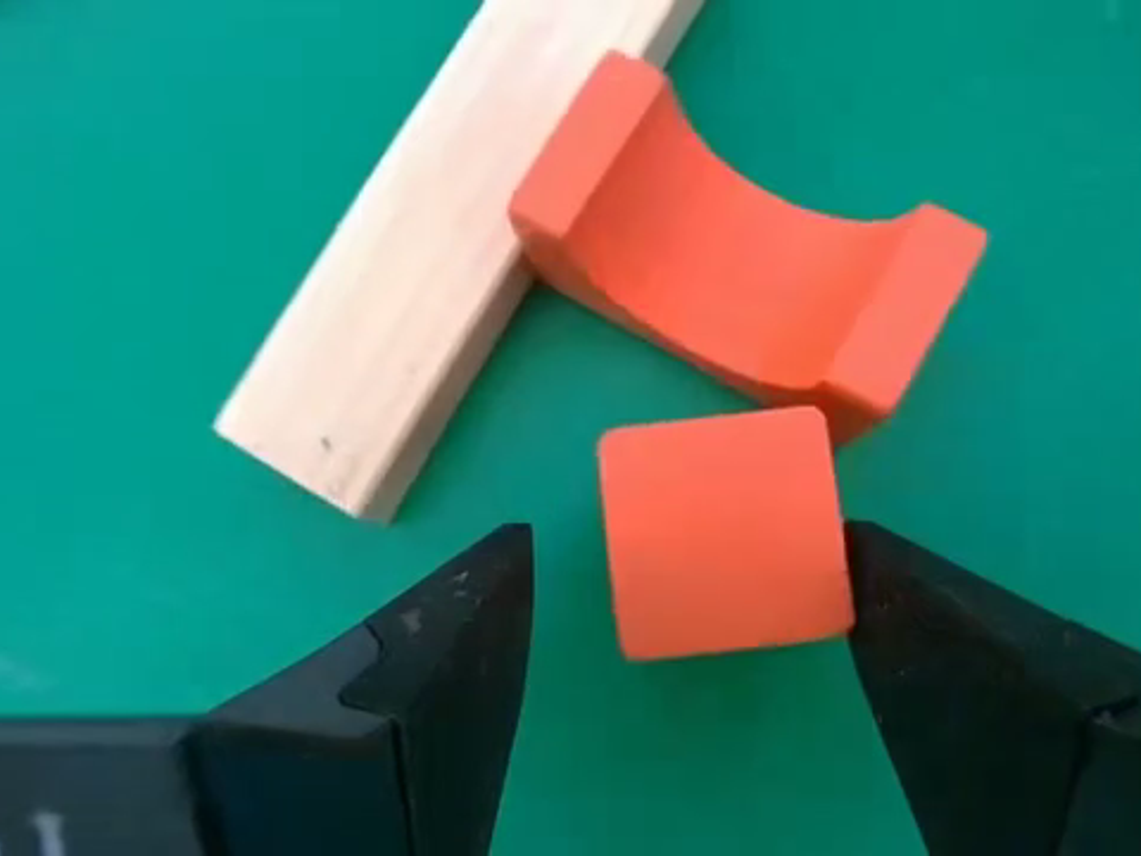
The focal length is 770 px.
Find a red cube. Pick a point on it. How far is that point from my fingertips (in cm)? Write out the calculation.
Where the fingertips would meet: pixel (683, 570), depth ≈ 11.0 cm
Red cube: pixel (723, 529), depth ≈ 9.7 cm
Ahead = object depth − fingertip depth = 9.7 − 11.0 = -1.3 cm
Right of the fingertips ≈ 0.4 cm
Down from the fingertips ≈ -0.7 cm
Distance = √(ahead² + right² + down²) = √((-1.3)² + 0.4² + (-0.7)²) = 1.5 cm
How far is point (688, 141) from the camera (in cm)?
12.2
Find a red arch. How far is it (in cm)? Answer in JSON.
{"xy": [749, 248], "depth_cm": 12.3}
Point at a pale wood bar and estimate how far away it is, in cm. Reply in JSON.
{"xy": [443, 265], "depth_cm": 12.9}
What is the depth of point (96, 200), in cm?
15.5
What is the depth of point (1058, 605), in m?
0.128
